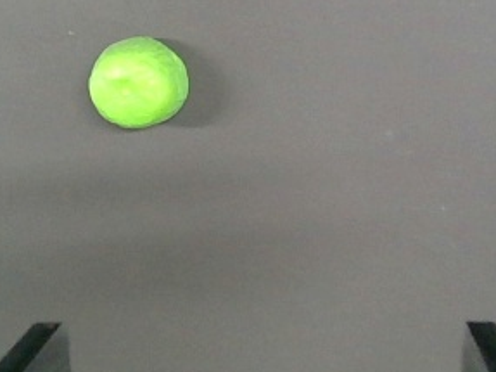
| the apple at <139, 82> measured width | 8.0 cm |
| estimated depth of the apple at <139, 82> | 52.1 cm |
